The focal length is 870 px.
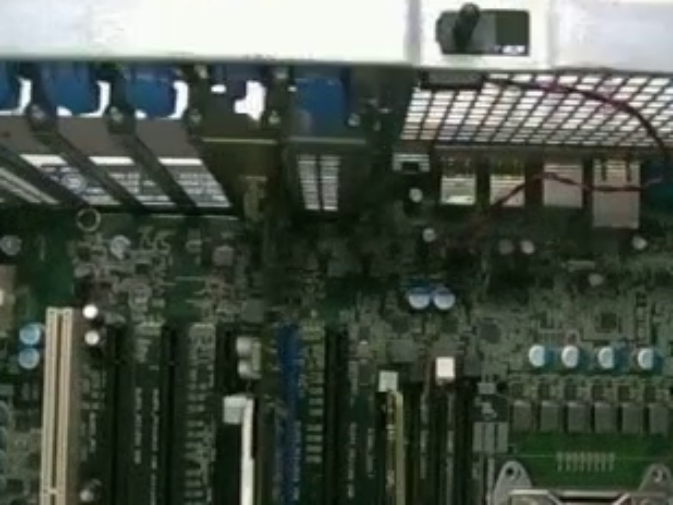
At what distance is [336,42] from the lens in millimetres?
186

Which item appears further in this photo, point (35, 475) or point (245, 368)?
point (35, 475)

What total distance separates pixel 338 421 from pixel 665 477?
0.126 m

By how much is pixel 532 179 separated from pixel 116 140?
6.04 inches

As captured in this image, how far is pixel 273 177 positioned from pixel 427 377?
104 millimetres

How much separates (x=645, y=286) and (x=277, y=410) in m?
0.149

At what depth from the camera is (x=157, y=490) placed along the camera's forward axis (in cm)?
31.6

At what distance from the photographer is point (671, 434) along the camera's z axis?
32.3 cm

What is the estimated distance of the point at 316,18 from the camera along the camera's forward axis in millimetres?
187

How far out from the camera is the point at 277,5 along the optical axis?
0.615 feet

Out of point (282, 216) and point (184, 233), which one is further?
point (184, 233)

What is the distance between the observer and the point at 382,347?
1.074 ft

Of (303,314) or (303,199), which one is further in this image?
(303,314)

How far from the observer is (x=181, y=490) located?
1.039 feet

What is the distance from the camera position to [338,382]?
1.053 ft

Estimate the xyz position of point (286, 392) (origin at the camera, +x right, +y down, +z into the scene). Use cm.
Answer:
(-1.8, 5.2, 31.7)

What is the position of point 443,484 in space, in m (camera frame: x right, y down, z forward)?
(0.040, 0.087, 0.318)

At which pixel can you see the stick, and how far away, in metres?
(388,497), 0.313 metres
